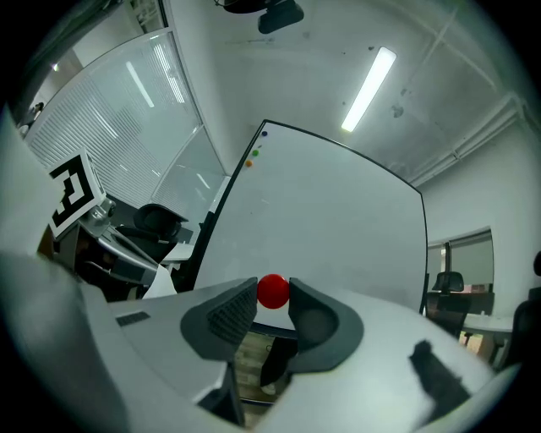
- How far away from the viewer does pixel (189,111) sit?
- Roughly 115.6 cm.
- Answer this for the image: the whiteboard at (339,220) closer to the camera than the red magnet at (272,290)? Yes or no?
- no
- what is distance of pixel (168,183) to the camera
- Around 131.6 cm.
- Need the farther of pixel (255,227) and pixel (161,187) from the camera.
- I think pixel (161,187).
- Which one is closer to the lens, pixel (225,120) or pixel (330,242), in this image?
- It looks like pixel (330,242) is nearer.
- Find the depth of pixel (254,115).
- 236.2 cm.
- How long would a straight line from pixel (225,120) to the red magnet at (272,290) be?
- Roughly 267.5 cm.
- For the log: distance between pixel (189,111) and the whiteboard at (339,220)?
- Around 198.1 cm, point to point.
